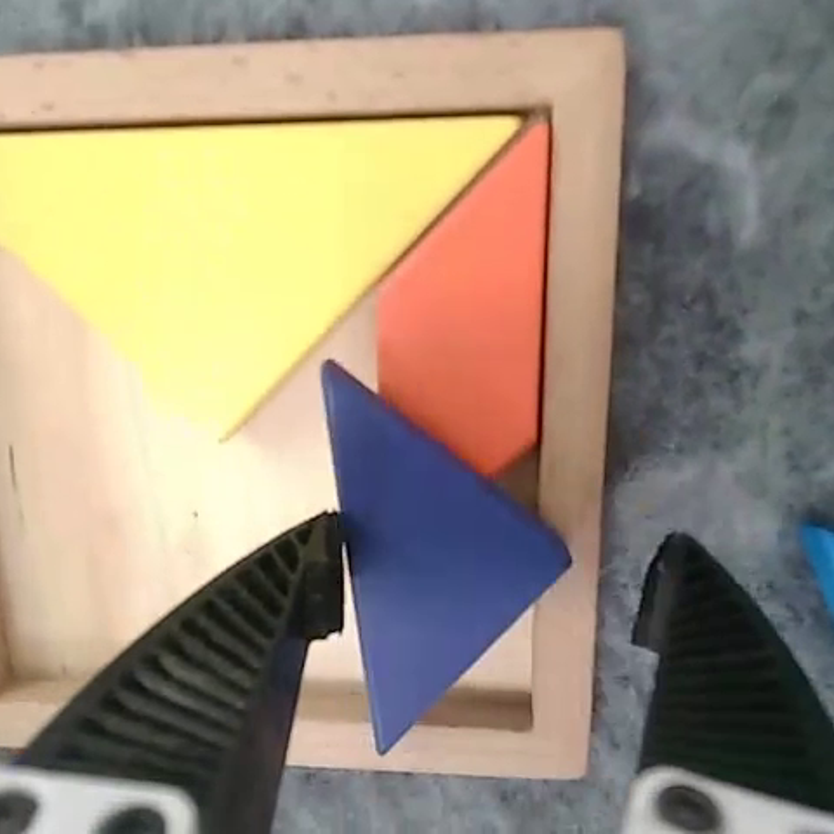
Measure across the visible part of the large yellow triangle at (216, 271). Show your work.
Actual span: about 4.9 cm
Opposite edges: (211, 126), (223, 438)
Apparent span = sqrt((223 - 211)^2 + (438 - 126)^2) = 312 px
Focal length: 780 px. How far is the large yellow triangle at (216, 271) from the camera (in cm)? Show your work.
Distance = focal length * actual span / apparent span = 780 * 4.9 / 312 = 12.3 cm
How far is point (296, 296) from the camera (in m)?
0.123
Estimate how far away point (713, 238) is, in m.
0.123
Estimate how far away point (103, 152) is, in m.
0.122
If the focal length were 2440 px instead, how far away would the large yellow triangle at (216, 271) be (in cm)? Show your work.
Distance = focal length * actual span / apparent span = 2440 * 4.9 / 312 = 38.3 cm
